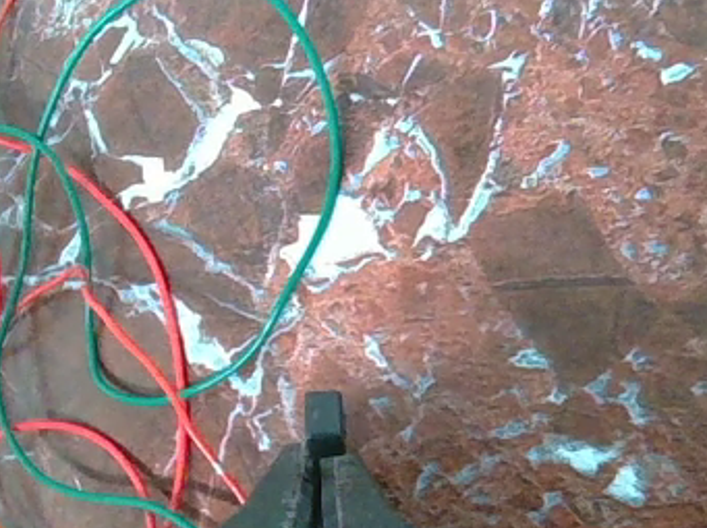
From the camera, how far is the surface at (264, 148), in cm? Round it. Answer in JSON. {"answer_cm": 17}
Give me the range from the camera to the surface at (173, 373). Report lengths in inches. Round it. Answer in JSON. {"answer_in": 7}
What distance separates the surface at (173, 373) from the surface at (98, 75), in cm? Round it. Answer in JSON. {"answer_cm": 8}
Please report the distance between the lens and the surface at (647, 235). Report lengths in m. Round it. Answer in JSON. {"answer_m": 0.13}
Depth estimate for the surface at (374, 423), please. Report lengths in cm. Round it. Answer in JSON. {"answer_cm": 15}
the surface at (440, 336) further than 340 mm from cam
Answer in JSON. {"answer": false}
